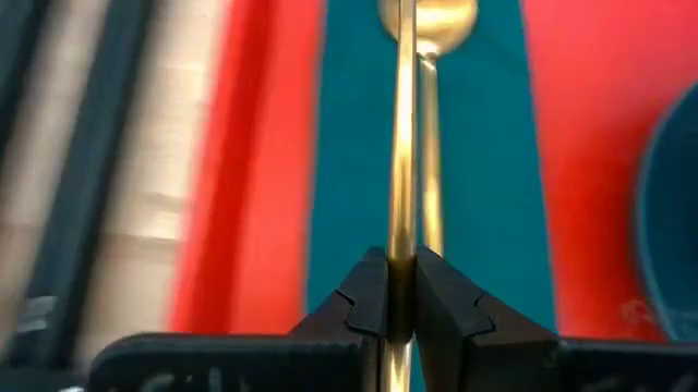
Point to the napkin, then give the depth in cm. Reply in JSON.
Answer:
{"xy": [349, 163], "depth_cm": 19.0}

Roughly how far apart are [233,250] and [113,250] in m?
0.060

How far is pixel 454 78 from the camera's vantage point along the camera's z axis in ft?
0.661

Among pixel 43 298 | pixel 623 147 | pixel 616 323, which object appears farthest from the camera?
pixel 623 147

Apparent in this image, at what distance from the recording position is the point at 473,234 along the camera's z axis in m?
0.183

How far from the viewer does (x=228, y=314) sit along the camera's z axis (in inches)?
6.77

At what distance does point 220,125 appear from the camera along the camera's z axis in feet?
0.597

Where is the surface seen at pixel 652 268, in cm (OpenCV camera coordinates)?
(14.7, 3.4, 17.0)

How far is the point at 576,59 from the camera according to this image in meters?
0.215

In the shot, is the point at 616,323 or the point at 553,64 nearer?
the point at 616,323

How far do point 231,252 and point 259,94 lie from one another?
8.9cm

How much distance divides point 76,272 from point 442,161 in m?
0.188

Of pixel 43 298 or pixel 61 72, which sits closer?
pixel 43 298

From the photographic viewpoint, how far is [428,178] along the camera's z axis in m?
0.187

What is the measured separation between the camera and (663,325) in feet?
0.502

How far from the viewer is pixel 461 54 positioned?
20.4 centimetres

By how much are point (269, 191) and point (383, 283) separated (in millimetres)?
126

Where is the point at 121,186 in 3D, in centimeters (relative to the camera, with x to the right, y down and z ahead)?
(-12.2, -0.7, 18.4)

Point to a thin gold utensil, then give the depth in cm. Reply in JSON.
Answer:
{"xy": [402, 163], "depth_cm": 10.4}
